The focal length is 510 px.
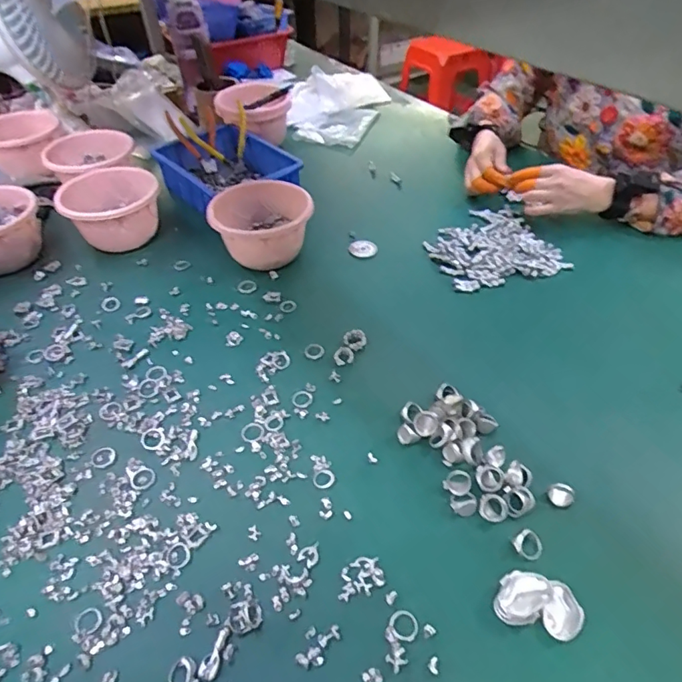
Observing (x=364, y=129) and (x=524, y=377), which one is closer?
(x=524, y=377)

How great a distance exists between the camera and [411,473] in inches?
20.62

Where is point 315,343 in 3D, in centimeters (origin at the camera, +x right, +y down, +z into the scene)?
(-3.3, 0.3, 65.3)

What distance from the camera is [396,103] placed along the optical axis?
116.8 cm

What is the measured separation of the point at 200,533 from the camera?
1.583 ft

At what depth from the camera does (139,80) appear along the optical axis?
1007mm

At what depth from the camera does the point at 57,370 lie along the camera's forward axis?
2.060 feet

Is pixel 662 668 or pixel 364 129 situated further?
pixel 364 129

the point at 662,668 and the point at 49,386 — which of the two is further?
the point at 49,386

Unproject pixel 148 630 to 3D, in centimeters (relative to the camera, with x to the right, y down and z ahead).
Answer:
(-16.1, 24.2, 42.7)

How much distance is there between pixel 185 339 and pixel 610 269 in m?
0.613

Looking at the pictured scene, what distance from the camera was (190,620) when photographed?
429mm

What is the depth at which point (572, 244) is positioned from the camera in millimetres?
791

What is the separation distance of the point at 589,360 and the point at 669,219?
33.2cm

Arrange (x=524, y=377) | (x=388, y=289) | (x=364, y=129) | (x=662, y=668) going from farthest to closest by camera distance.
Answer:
(x=364, y=129)
(x=388, y=289)
(x=524, y=377)
(x=662, y=668)

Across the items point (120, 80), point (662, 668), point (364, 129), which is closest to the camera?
point (662, 668)

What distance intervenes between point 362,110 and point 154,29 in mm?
775

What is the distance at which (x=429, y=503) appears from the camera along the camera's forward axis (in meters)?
0.499

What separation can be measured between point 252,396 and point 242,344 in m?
0.090

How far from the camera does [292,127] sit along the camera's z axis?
1050 mm

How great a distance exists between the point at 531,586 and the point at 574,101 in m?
0.847

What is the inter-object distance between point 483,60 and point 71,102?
73.86 inches

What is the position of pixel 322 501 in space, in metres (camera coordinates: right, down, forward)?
(-0.018, 0.159, 0.503)
